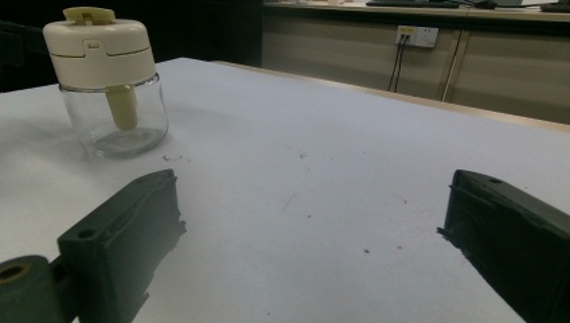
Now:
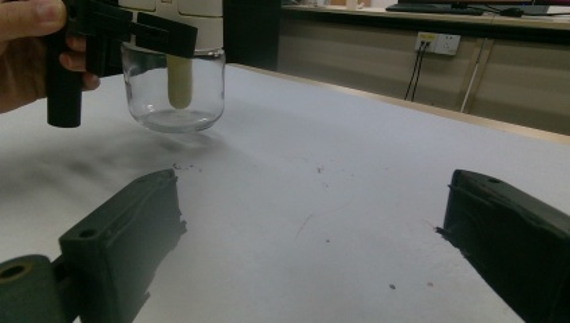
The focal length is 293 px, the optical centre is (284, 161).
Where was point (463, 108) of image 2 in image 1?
[444, 98]
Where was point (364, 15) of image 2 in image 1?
[345, 10]
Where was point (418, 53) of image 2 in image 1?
[399, 46]
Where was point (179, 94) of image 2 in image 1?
moved
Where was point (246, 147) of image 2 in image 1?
[232, 138]
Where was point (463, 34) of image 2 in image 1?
[440, 26]
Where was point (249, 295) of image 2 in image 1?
[238, 265]
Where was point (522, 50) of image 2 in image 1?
[496, 41]
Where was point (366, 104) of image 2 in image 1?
[346, 95]
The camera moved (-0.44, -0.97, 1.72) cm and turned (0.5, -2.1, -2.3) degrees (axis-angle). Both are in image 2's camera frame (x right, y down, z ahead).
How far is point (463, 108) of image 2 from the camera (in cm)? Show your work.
Match in image 1: (444, 98)
Lens distortion: small
Without the rotation = (444, 98) rotated by (-0.5, 2.1, 2.3) degrees = (460, 106)
Shift in x = 460 - 463 = -3 px, too small to triangulate
Depth ≈ 134.0 cm
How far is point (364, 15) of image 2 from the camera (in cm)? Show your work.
Match in image 1: (345, 10)
Lens distortion: small
Without the rotation = (345, 10) rotated by (-0.5, 2.1, 2.3) degrees = (362, 15)
Shift in x = 362 - 364 = -2 px, too small to triangulate
Depth ≈ 139.8 cm
